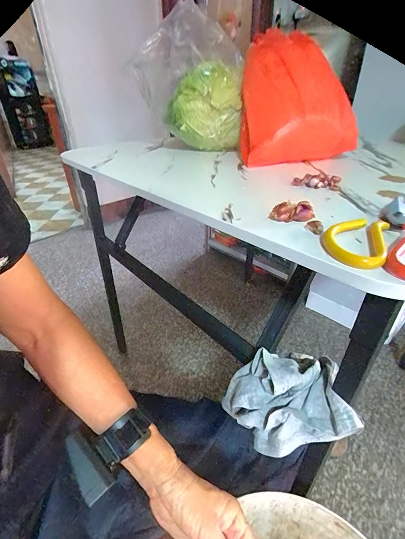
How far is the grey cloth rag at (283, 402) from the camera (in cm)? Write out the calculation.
Edges: (227, 413), (337, 365)
Physical size ≈ 16.3 cm
Size in the image = sqrt((337 - 227)^2 + (413 - 365)^2) = 120 px
Focal length ≈ 290 px
Depth = focal length * physical size / size in the image = 290 * 16.3 / 120 = 39.4 cm
